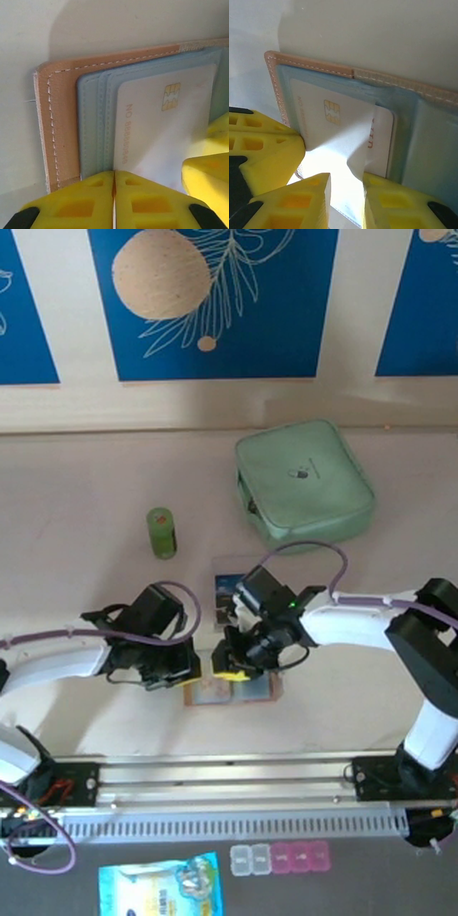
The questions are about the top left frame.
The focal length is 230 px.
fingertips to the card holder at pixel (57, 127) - 1.5 inches
